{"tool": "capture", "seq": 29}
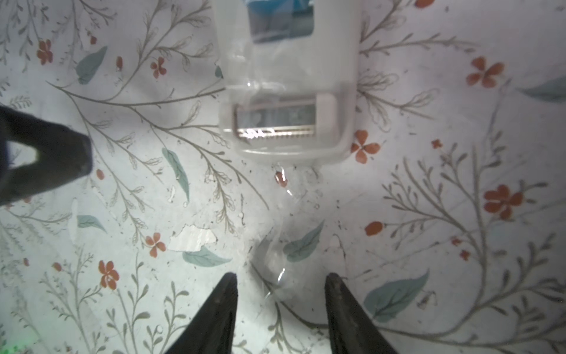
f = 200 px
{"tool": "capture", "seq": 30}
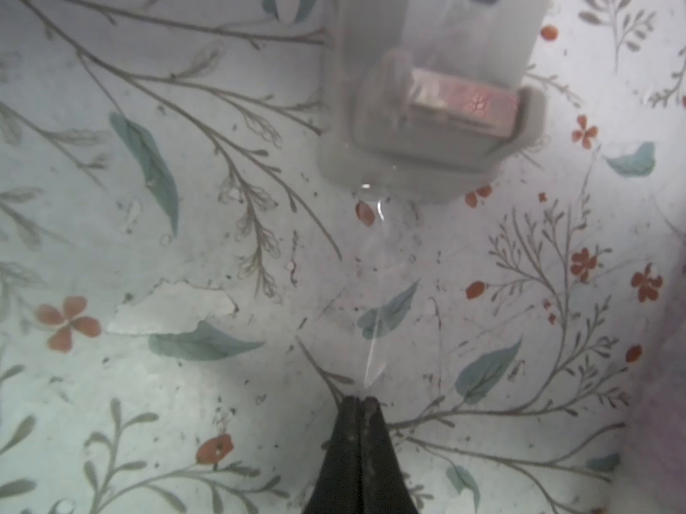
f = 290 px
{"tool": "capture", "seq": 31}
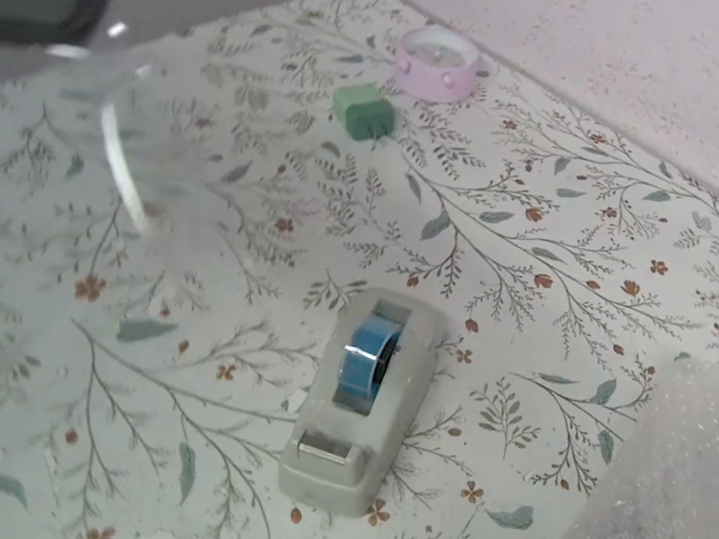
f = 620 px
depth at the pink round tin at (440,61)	638 millimeters
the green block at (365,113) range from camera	580 millimeters
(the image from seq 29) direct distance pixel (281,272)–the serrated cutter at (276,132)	75 millimeters
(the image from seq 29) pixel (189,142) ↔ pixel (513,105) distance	153 millimeters
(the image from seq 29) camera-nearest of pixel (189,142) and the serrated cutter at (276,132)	the serrated cutter at (276,132)
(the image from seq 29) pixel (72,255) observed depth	144 millimeters
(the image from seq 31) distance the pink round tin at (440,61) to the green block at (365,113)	117 millimeters
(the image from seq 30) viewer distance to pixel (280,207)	93 millimeters
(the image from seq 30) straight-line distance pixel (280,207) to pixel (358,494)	75 millimeters
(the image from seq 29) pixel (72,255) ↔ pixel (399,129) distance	226 millimeters
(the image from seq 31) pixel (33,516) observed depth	375 millimeters
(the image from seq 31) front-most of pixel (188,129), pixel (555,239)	pixel (555,239)
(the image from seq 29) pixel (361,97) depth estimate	94 millimeters
